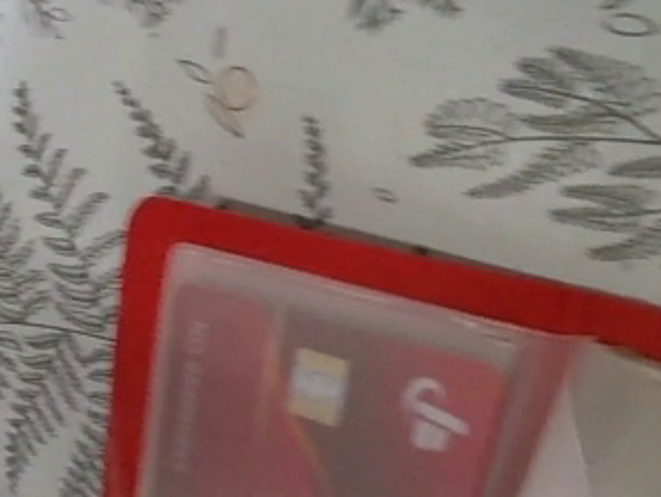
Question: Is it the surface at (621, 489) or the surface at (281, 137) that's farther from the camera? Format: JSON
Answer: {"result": "surface at (281, 137)"}

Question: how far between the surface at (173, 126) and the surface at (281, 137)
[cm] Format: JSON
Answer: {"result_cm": 2.4}

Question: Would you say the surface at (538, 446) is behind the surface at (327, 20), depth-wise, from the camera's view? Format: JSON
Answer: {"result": false}

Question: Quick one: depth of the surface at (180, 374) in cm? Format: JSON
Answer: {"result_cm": 13.9}

